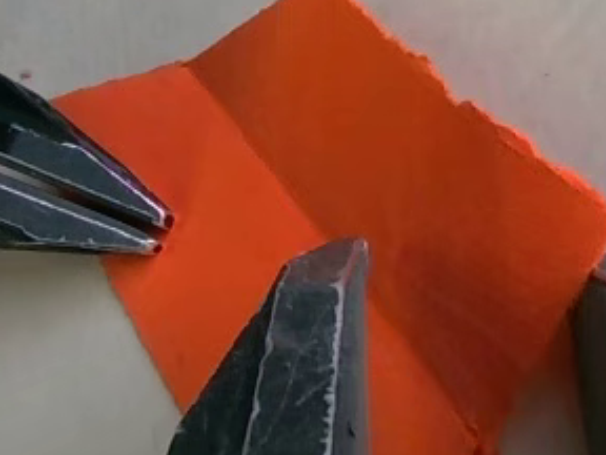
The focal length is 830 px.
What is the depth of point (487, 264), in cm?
10.5
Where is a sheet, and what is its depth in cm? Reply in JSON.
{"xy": [348, 156], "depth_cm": 13.3}
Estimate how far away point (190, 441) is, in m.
0.066
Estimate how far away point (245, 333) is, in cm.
7.7
